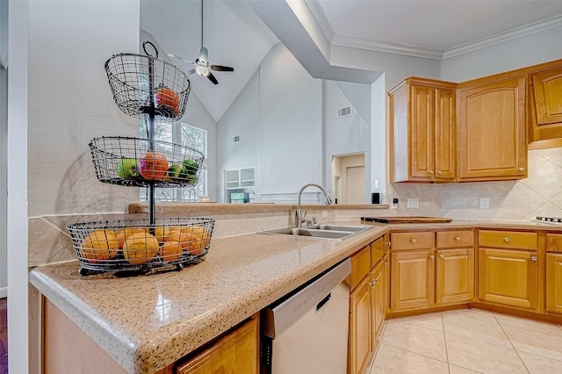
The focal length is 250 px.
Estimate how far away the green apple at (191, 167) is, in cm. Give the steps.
Endpoints: (191, 158), (191, 175)
Physical span ≈ 5.4 cm
Span in the image = 175 - 158 = 17 px
Distance = focal length · physical span / span in the image = 250 · 5.4 / 17 = 79.4 cm
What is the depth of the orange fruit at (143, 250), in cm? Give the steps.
Endpoints: (122, 248), (159, 248)
Physical span ≈ 8.8 cm
Span in the image = 159 - 122 = 37 px
Distance = focal length · physical span / span in the image = 250 · 8.8 / 37 = 59.5 cm
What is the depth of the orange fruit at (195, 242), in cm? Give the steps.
Endpoints: (196, 225), (196, 255)
Physical span ≈ 8.6 cm
Span in the image = 255 - 225 = 30 px
Distance = focal length · physical span / span in the image = 250 · 8.6 / 30 = 71.7 cm
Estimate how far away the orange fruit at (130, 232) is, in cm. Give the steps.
Endpoints: (119, 246), (145, 230)
Physical span ≈ 7.9 cm
Span in the image = √((145 - 119)² + (246 - 230)²) = 31 px
Distance = focal length · physical span / span in the image = 250 · 7.9 / 31 = 63.7 cm
